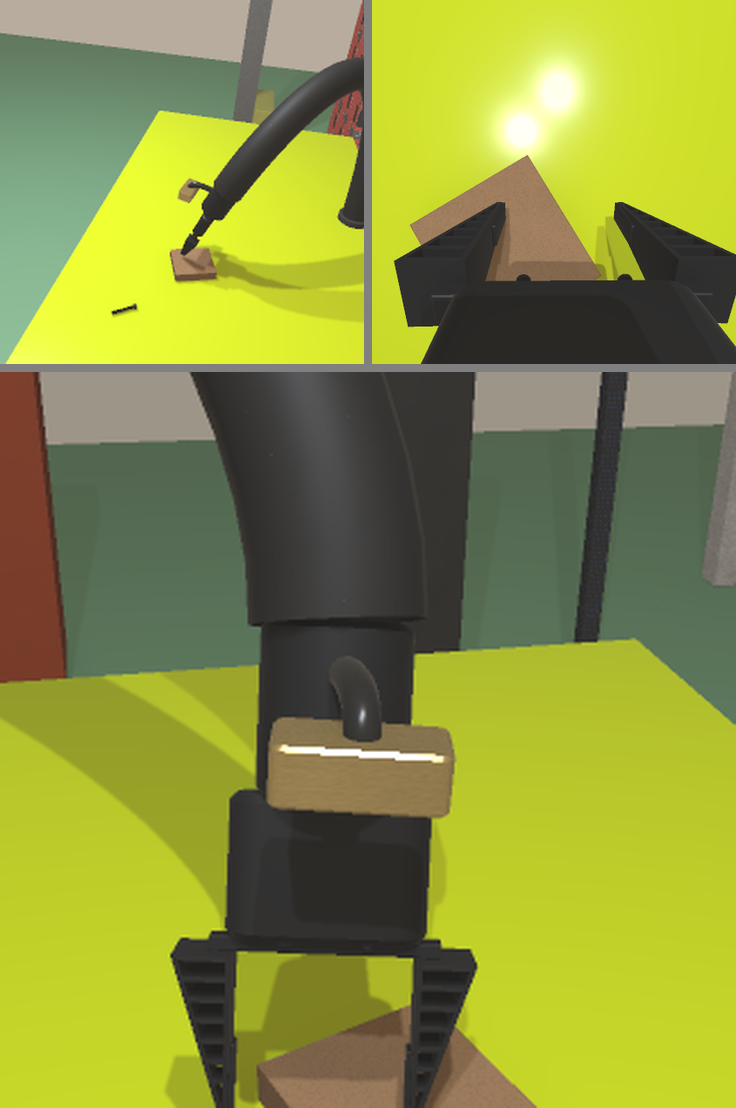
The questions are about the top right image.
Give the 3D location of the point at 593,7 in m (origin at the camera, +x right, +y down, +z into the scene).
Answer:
(0.034, -0.154, 0.202)

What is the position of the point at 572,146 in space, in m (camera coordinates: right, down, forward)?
(0.015, -0.030, 0.193)

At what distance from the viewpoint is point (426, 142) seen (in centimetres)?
18.5

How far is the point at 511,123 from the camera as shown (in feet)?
0.626

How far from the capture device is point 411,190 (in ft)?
0.597

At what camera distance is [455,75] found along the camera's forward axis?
190 millimetres

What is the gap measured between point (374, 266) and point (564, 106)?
19.2cm

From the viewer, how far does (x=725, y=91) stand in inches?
8.08

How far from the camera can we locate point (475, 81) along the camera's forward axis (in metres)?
0.191

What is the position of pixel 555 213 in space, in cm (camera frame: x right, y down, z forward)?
(0.0, 2.1, 16.6)

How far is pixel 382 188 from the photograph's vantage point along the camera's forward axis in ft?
0.593

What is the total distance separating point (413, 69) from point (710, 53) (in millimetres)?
255

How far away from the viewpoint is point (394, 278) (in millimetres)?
178

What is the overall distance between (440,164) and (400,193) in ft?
0.121

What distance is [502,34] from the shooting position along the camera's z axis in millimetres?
195
